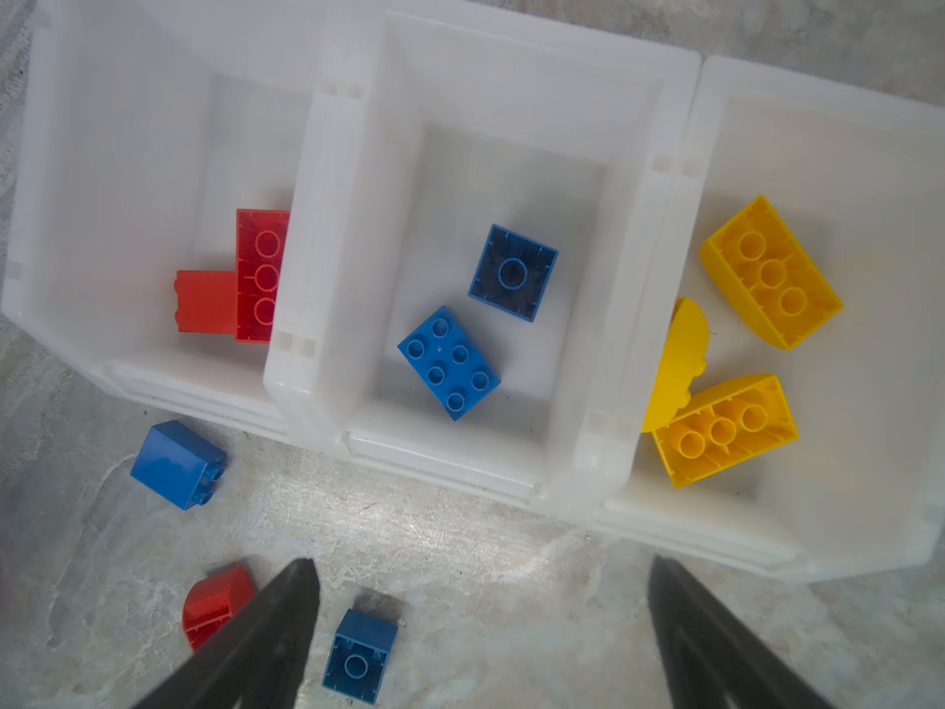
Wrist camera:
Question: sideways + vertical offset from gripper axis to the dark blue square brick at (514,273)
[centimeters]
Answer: right: 0.8cm / up: 3.7cm

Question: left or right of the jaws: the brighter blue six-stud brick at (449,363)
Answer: left

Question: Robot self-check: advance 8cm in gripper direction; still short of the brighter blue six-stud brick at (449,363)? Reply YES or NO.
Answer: YES

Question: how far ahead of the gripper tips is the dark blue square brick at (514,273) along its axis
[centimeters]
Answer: ~11.7cm

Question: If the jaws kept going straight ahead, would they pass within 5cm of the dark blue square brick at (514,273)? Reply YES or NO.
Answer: YES

